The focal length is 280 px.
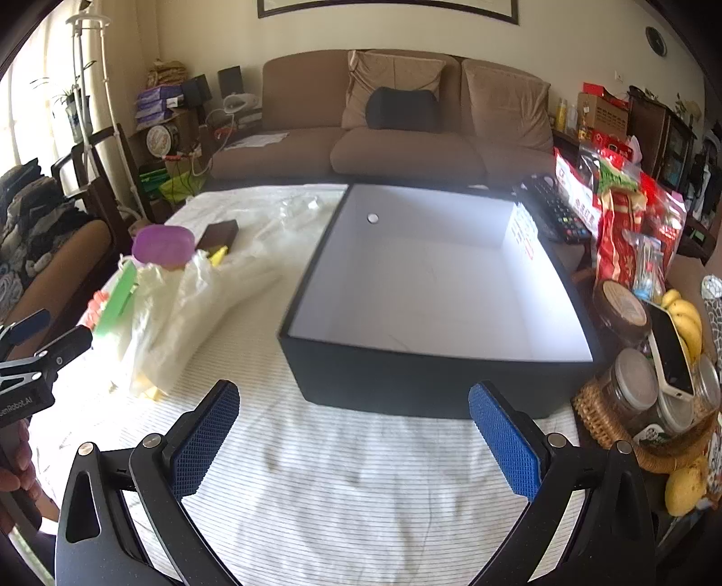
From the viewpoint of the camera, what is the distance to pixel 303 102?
1.311 m

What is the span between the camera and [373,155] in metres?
1.006

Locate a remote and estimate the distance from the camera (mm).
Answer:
(555, 208), 344 mm

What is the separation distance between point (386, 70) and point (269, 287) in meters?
1.428

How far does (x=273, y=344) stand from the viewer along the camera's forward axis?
34.0 centimetres

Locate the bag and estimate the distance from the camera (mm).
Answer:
(189,307), 298 mm

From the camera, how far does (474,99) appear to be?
44.51 inches

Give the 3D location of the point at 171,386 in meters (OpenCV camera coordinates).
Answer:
(-0.226, 0.108, 0.280)

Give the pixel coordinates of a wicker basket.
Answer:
(599,418)

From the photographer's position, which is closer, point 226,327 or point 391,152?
point 226,327

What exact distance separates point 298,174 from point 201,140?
57.4 cm

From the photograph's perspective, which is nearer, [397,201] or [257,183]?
[397,201]

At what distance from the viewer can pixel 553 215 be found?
33.5 centimetres

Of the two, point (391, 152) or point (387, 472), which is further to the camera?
point (391, 152)

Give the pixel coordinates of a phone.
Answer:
(672, 352)

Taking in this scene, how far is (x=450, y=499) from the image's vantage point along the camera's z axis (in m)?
0.199

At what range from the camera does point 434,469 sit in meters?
0.223

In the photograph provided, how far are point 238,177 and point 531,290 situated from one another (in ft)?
4.019

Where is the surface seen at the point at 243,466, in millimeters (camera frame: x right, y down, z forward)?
(-110, 168, 227)

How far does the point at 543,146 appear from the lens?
3.702ft

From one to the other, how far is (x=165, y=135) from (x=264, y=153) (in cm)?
96.5
